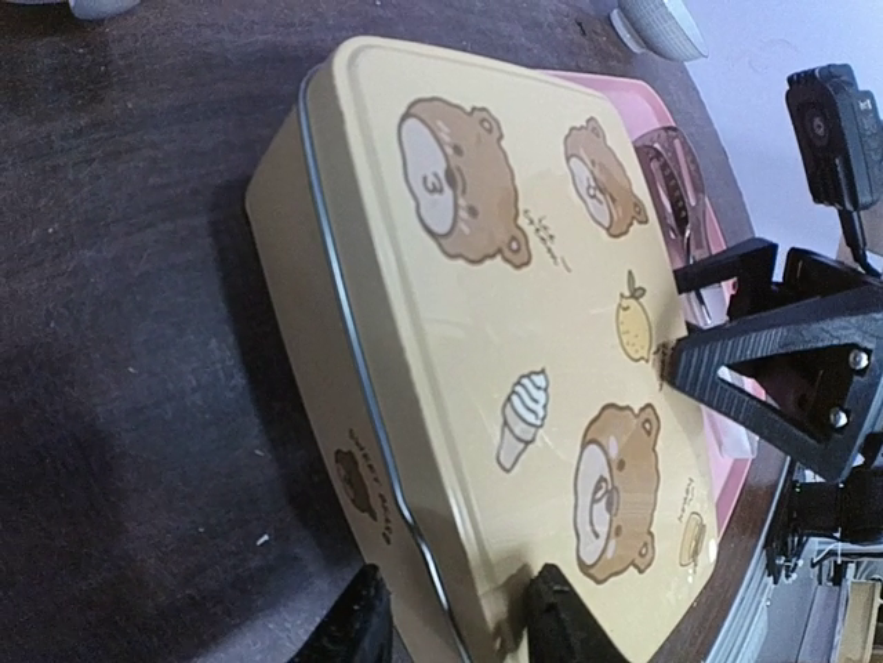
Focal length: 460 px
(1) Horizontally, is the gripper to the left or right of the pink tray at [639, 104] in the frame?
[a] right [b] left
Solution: [b]
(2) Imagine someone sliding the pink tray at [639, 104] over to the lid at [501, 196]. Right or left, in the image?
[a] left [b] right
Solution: [a]
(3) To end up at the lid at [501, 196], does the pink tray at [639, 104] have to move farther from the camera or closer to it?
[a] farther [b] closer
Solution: [b]
